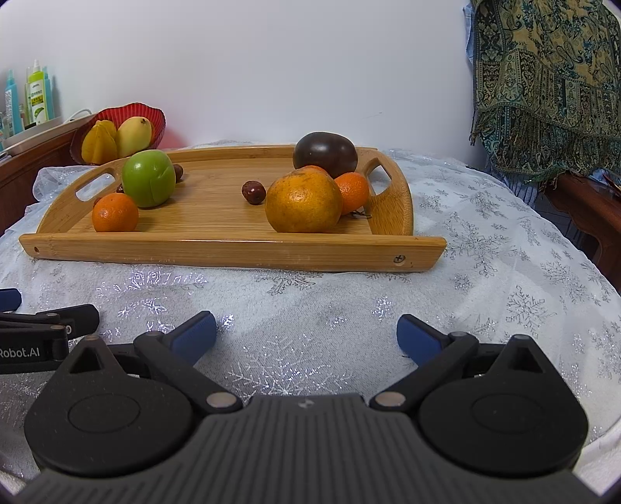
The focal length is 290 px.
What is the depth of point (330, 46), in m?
0.52
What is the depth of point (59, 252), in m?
0.19
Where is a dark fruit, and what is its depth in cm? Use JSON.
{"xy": [333, 152], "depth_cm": 26.2}
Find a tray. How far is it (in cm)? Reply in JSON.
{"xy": [186, 240], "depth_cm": 17.6}
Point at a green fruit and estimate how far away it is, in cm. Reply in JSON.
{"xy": [147, 175], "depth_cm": 23.6}
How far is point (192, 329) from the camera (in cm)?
10.6
